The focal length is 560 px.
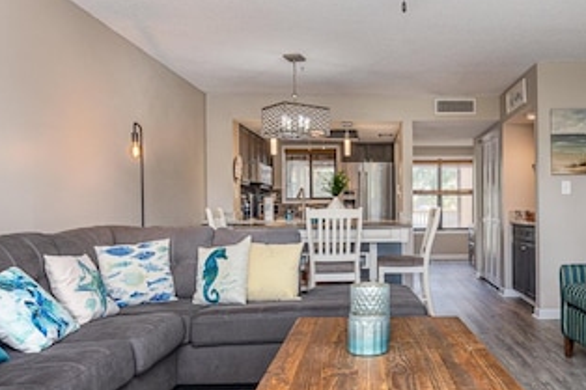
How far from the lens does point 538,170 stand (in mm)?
5079

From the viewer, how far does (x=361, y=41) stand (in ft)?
15.5

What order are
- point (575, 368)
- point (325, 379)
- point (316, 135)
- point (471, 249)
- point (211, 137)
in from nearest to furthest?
point (325, 379) < point (575, 368) < point (316, 135) < point (211, 137) < point (471, 249)

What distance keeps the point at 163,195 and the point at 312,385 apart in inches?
166

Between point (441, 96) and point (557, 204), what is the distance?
2.25 meters

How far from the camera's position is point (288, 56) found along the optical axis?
522 cm

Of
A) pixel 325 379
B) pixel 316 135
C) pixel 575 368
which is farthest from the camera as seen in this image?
pixel 316 135

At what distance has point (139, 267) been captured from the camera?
3.69m

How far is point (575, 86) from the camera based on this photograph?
503 centimetres

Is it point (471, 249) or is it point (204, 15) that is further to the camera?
point (471, 249)

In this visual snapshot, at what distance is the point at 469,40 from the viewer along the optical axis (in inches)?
178

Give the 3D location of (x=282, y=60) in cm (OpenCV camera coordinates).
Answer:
(-6, -126, 537)

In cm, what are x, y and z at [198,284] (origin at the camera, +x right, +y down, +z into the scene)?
(-57, 57, 368)

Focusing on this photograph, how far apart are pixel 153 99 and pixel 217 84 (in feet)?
4.00

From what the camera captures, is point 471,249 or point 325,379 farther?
point 471,249

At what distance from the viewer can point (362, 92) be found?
22.1 feet

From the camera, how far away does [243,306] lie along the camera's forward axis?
3448 millimetres

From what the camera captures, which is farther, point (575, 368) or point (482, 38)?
point (482, 38)

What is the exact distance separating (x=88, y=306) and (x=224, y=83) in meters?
3.74

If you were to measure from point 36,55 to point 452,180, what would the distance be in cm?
898

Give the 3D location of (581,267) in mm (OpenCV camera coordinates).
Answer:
(2179, 551, 3923)

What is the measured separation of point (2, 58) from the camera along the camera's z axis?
11.1ft

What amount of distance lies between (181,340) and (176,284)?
0.65m
